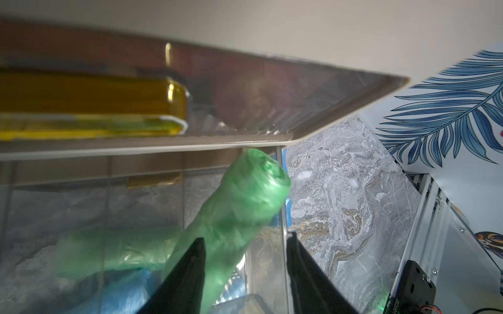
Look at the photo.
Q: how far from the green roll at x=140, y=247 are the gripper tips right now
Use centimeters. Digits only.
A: 14.2
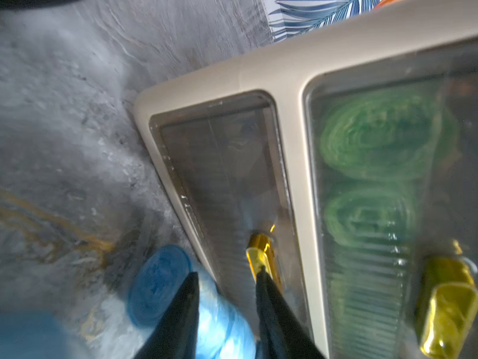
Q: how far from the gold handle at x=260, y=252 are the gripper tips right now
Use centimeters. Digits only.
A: 2.0
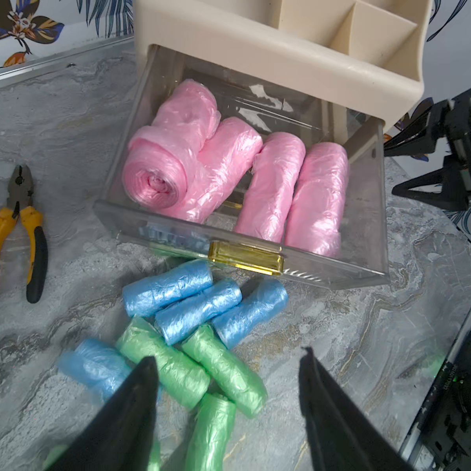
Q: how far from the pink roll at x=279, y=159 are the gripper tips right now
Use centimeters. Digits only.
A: 15.1
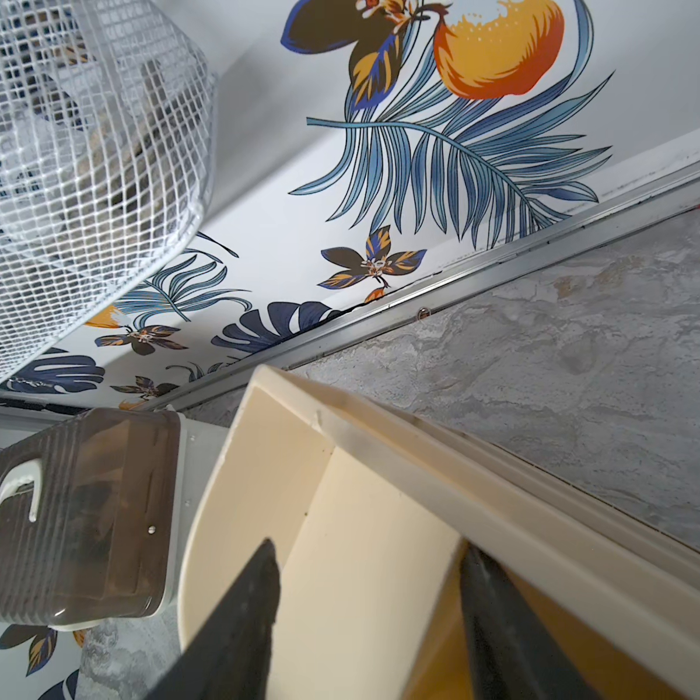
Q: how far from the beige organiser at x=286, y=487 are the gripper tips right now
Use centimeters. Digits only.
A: 7.7
